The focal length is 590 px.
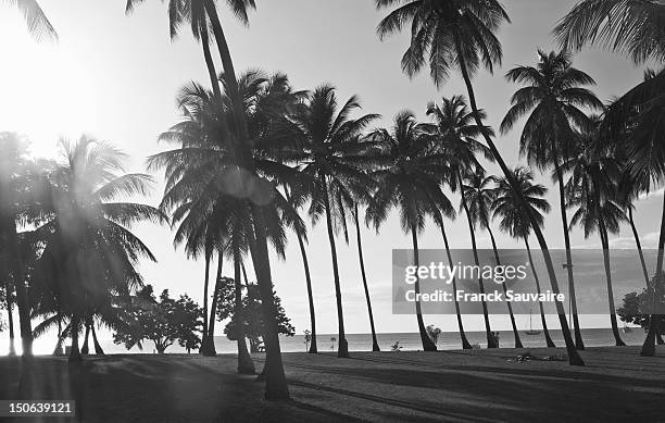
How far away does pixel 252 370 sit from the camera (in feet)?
78.3

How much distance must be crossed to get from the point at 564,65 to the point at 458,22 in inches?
405

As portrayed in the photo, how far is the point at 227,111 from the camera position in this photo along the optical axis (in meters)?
24.9

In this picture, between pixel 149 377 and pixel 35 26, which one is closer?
pixel 35 26

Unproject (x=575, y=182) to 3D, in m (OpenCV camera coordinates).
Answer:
(16.65, -2.01, 40.56)

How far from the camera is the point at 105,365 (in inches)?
1117

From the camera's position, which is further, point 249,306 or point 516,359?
point 249,306

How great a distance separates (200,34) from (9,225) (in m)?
9.31

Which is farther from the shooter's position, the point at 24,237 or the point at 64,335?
the point at 64,335

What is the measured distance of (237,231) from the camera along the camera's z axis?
955 inches

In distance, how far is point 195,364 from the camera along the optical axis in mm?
28312

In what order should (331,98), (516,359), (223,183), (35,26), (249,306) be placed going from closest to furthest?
(35,26)
(223,183)
(516,359)
(331,98)
(249,306)

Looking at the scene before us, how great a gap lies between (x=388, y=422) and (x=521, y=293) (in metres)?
44.3

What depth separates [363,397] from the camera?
1634 cm

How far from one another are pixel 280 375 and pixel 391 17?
57.7 feet

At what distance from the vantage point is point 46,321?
41625mm

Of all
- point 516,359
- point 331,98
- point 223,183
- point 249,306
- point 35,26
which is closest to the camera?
point 35,26

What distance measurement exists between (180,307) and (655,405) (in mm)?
56463

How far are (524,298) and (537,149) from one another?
860 inches

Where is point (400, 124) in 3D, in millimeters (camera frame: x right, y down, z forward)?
(4642, -5942, 40438)

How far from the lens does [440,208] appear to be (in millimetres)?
40875

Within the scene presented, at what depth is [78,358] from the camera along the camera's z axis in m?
28.6

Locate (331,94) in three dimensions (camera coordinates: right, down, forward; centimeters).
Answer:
(-3, -725, 3656)
